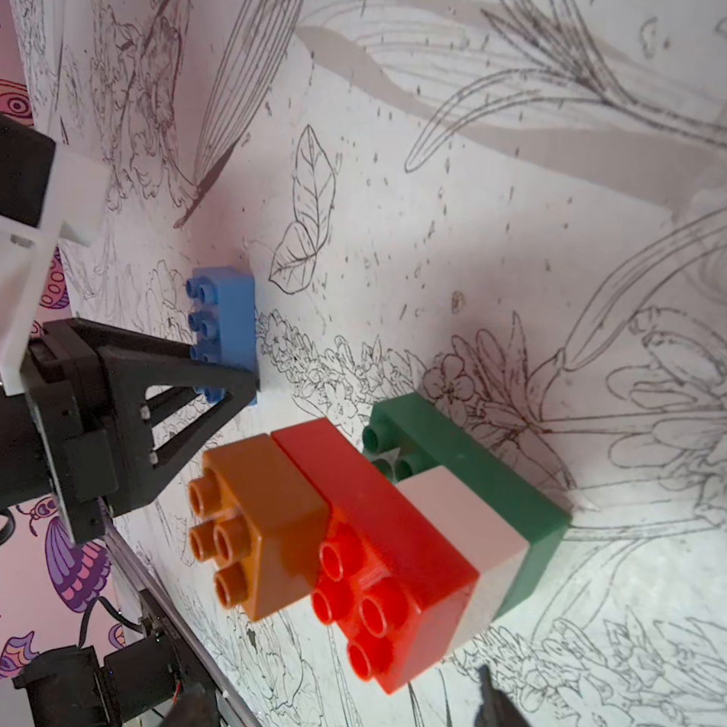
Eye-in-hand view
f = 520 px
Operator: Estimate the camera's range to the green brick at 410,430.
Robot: Estimated at 16.1 centimetres.
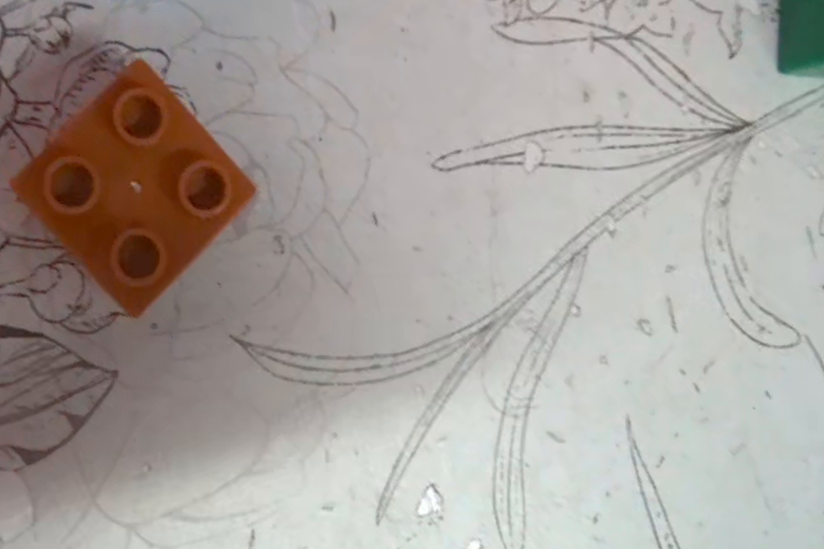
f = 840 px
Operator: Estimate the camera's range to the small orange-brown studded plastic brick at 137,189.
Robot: Estimated at 14.9 centimetres.
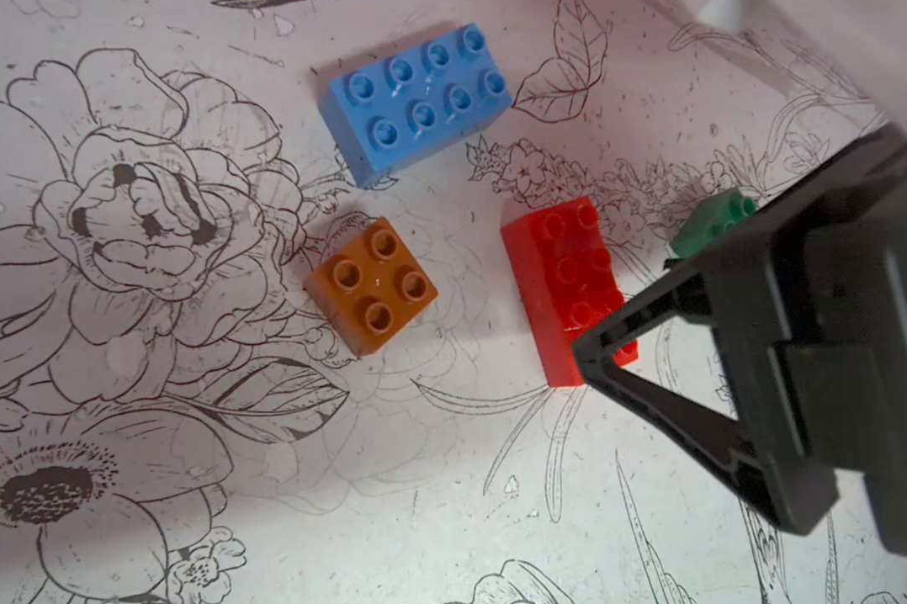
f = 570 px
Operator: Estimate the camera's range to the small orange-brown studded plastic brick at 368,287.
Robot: Estimated at 18.6 centimetres.
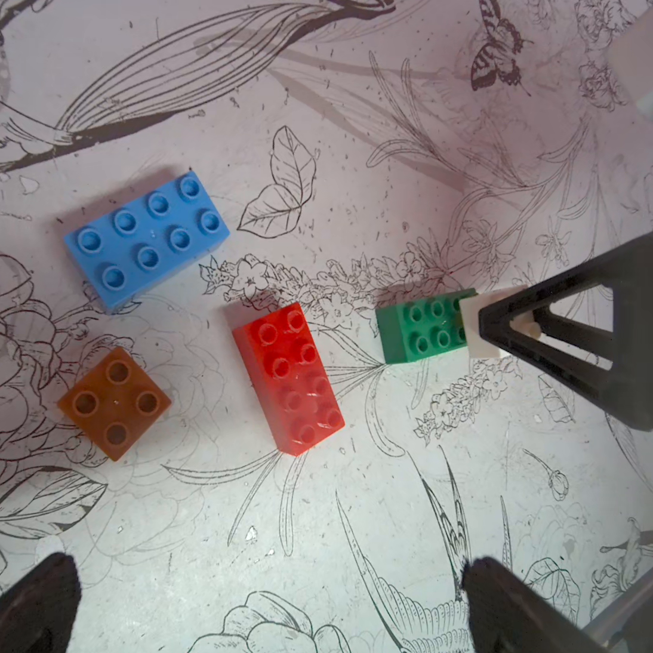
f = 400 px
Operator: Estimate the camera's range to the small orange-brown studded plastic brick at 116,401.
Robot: Estimated at 16.1 centimetres.
